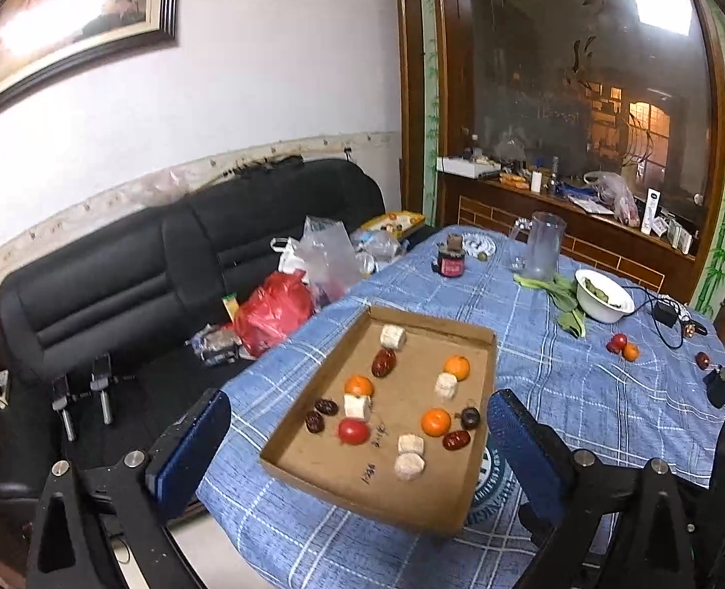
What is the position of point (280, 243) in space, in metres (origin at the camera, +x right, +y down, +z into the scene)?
(-0.315, -0.198, 1.161)

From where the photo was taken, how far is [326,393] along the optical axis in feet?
1.25

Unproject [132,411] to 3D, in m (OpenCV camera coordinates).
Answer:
(-0.692, 0.346, 0.690)

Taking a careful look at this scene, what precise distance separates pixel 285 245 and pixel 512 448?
115.7cm

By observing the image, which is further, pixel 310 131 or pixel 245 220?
pixel 310 131

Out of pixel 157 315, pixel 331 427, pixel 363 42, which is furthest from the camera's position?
pixel 363 42

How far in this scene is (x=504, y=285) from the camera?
0.60m

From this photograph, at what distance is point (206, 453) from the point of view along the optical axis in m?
0.08

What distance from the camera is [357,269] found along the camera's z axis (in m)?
1.04

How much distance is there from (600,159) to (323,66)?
1.38m

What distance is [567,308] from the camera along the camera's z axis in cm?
51.7

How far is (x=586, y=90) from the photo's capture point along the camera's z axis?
0.78 m

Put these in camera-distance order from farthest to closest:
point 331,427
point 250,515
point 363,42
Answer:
point 363,42 > point 331,427 > point 250,515

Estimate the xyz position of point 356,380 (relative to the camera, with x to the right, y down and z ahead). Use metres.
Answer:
(-0.007, 0.104, 0.363)

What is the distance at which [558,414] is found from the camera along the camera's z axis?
1.077ft

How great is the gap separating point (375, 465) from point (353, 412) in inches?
2.61

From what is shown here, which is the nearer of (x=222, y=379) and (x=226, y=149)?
(x=222, y=379)

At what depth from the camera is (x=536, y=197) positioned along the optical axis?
3.335ft

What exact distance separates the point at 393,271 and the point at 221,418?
56.9 cm

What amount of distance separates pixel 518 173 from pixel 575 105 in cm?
43.1

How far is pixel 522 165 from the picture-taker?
3.935ft

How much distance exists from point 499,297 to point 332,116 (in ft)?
4.45

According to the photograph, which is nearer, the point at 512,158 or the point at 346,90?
the point at 512,158
